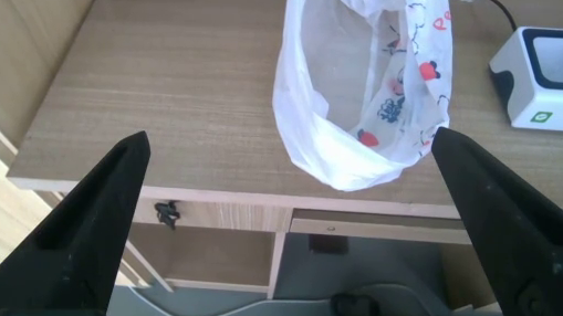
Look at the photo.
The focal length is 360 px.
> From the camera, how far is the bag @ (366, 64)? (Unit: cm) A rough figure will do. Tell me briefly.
Around 51 centimetres.
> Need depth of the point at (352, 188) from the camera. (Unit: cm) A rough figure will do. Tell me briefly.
I'd estimate 36 centimetres.
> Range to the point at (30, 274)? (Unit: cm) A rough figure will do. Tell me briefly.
Roughly 7 centimetres.
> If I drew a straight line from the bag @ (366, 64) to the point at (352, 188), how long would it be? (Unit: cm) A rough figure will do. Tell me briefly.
Just about 22 centimetres.
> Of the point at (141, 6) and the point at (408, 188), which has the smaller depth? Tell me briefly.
The closer one is the point at (408, 188).
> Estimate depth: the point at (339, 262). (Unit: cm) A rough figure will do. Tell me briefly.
The depth is 109 centimetres.
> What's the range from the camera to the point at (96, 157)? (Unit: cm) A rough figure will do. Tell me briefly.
Roughly 40 centimetres.
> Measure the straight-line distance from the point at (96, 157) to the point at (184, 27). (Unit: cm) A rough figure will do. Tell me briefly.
Roughly 24 centimetres in a straight line.
